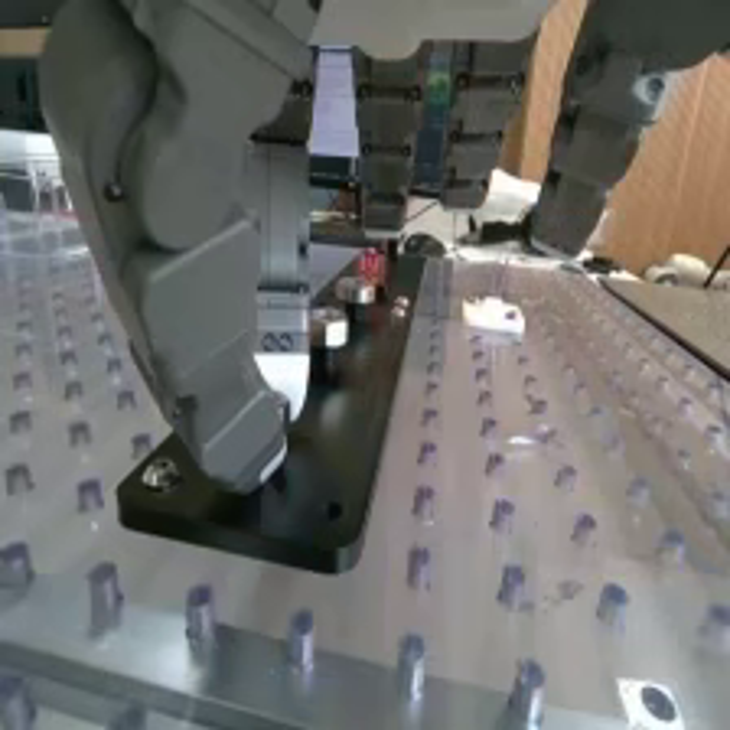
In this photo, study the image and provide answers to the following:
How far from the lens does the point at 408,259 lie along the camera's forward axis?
44.6 cm

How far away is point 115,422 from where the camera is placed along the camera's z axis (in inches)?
6.45

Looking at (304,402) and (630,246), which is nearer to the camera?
(304,402)

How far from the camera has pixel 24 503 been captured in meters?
0.124

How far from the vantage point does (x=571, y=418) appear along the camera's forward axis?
191mm

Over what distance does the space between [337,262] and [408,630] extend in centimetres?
38.3

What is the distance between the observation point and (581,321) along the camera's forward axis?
32.7 cm

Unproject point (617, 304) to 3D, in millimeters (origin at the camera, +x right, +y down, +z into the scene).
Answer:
(211, -38, 378)

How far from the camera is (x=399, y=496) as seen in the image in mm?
139

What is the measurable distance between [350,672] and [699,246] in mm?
3102

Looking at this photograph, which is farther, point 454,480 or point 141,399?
point 141,399

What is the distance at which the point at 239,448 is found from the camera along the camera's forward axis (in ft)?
0.310

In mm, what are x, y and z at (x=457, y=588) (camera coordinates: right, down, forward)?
(22, 42, 110)

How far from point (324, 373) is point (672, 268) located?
271.0 cm

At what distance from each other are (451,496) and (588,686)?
5.6 cm

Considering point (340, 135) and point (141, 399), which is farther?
point (340, 135)

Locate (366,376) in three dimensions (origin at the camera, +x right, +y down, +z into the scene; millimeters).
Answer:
(-1, 4, 192)

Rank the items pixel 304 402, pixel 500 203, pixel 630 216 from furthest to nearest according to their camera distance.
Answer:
pixel 630 216 > pixel 500 203 > pixel 304 402

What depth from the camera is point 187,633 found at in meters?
0.094

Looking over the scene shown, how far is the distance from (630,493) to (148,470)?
0.496ft

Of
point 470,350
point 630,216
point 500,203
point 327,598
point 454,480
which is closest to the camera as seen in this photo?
point 327,598

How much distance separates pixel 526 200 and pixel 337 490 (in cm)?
115.1

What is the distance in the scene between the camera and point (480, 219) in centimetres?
118.9
